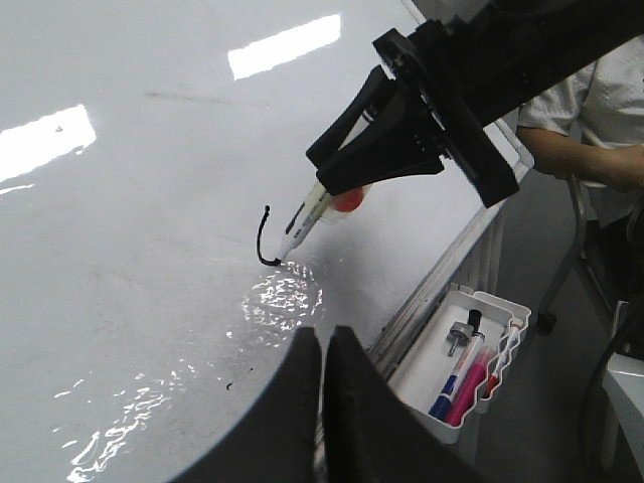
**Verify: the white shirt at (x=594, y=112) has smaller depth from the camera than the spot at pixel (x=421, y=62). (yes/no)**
No.

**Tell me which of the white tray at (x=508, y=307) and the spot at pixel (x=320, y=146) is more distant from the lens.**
white tray at (x=508, y=307)

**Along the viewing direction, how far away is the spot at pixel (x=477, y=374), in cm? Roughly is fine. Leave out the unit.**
56

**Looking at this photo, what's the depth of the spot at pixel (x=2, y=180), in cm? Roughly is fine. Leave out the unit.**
27

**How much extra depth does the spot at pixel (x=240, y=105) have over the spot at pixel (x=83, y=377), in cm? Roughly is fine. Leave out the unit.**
14

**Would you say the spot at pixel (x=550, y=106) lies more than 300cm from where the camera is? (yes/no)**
No.

